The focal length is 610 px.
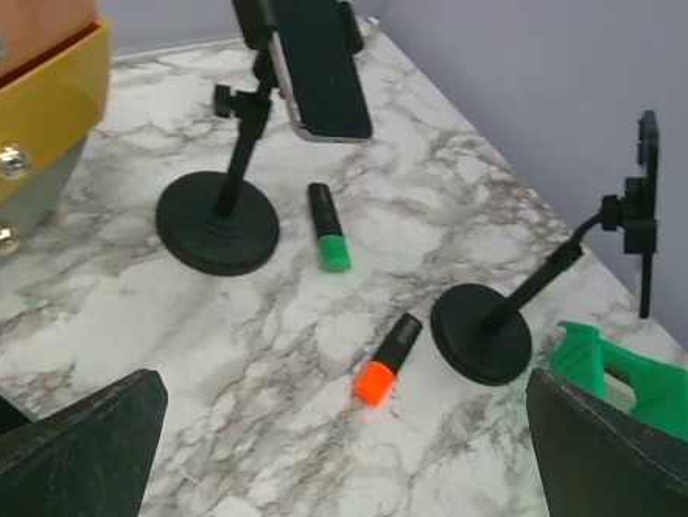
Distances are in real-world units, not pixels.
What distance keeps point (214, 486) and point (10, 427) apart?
0.158 m

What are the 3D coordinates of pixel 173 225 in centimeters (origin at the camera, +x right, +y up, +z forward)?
(-14.6, 2.8, 53.6)

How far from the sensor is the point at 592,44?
723 mm

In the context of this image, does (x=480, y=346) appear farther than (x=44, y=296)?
Yes

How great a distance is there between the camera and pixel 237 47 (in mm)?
746

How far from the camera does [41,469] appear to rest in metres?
0.094

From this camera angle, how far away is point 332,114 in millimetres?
390

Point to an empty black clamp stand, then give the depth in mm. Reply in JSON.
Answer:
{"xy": [484, 330], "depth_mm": 595}

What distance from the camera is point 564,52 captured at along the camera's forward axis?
75.0cm

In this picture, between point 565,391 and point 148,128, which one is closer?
point 565,391

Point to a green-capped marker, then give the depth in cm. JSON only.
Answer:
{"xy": [326, 229], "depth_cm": 60.1}

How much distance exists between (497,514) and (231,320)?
280 mm

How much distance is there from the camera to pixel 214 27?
2.394 ft

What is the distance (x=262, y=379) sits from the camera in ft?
1.625

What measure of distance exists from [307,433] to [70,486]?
0.391m

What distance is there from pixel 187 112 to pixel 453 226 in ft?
1.020

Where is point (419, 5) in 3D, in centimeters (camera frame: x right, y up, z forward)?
(10.7, 35.4, 87.9)

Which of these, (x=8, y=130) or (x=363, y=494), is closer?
(x=8, y=130)

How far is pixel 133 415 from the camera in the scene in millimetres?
130
